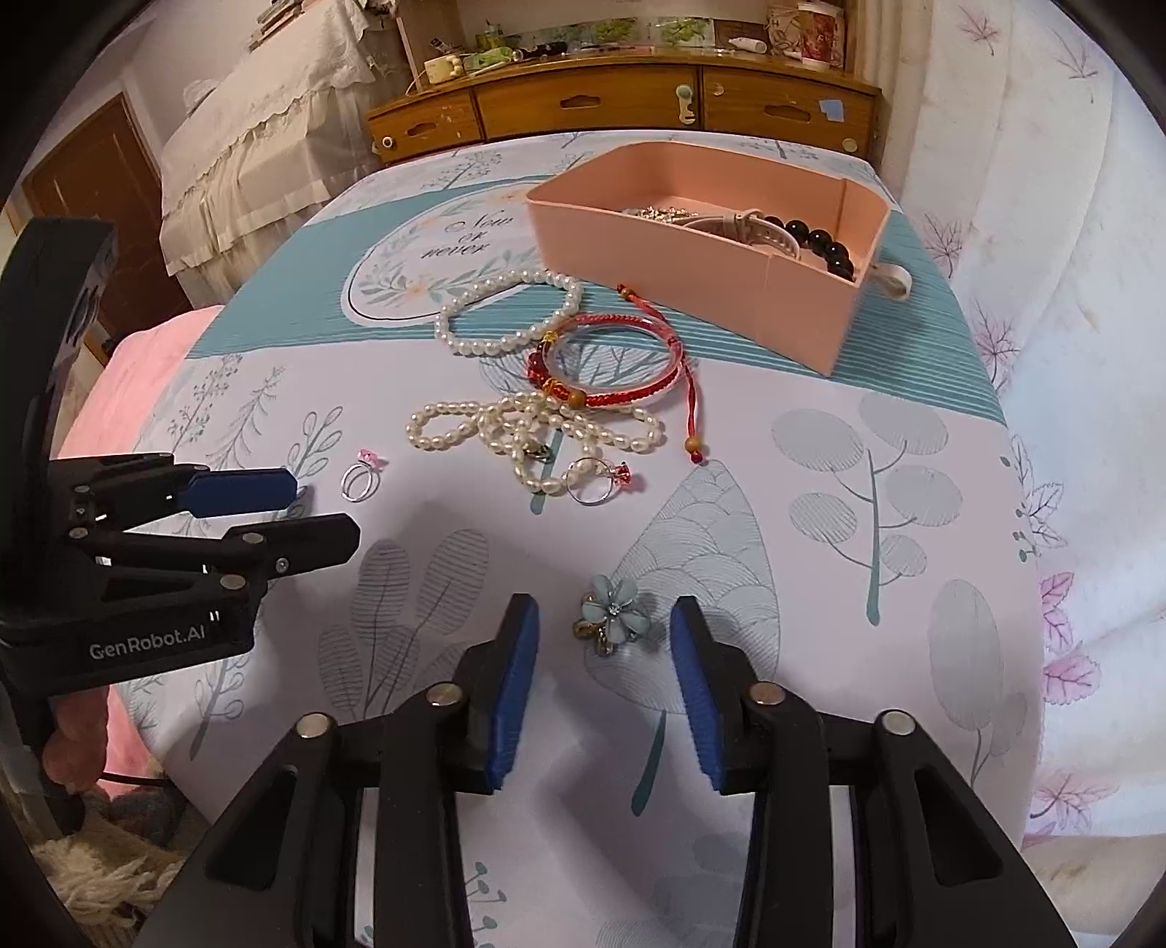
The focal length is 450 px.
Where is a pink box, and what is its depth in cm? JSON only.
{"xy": [729, 285], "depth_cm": 16.9}
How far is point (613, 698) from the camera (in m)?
0.124
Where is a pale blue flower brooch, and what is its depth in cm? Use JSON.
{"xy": [613, 617], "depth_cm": 12.8}
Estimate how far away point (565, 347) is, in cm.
19.7
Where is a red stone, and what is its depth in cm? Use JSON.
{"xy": [595, 478], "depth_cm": 16.1}
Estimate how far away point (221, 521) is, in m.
0.180
